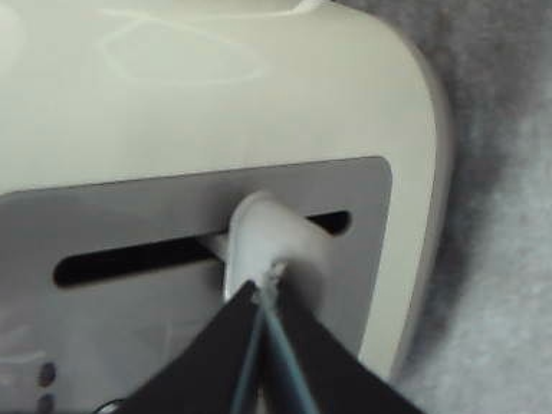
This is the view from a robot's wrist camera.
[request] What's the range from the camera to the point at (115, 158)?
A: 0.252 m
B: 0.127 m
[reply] B
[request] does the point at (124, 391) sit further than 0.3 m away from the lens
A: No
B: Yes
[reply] A
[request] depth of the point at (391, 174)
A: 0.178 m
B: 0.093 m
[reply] A
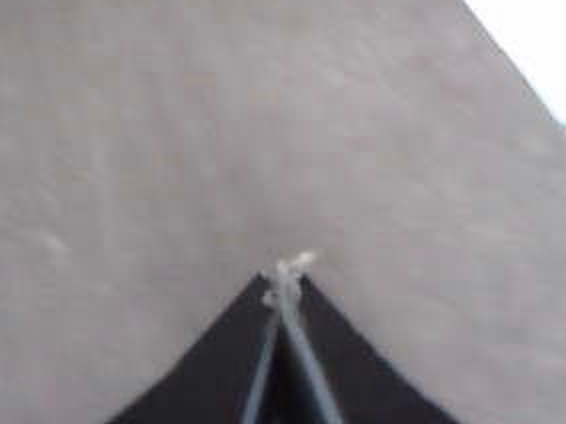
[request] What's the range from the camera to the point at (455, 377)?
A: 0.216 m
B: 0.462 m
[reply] B
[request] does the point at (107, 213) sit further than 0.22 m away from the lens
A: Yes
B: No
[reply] A
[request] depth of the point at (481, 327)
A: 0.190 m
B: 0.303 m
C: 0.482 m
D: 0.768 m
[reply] C
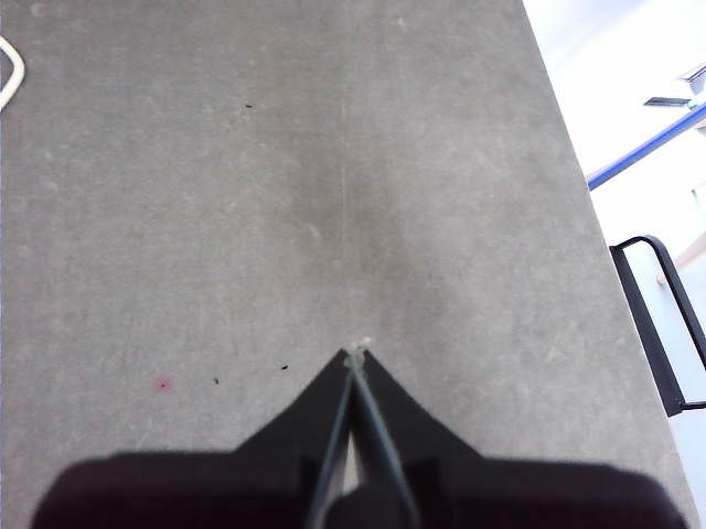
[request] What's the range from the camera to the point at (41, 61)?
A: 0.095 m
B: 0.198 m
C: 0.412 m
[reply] C
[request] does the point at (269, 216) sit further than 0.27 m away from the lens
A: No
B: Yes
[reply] B
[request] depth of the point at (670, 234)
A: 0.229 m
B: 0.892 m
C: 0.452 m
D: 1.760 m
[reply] D
